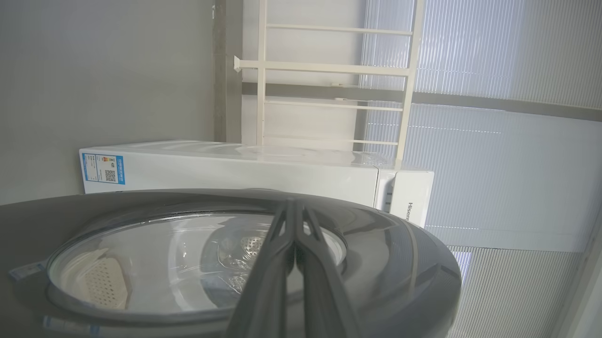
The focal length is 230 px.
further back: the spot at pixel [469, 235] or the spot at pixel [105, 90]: the spot at pixel [469, 235]
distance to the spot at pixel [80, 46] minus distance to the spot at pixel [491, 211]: -610 mm
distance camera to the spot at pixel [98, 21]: 522 mm
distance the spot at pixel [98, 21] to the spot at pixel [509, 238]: 1748 mm
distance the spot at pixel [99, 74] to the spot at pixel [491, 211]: 1579 mm
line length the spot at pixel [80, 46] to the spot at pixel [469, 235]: 1575 mm
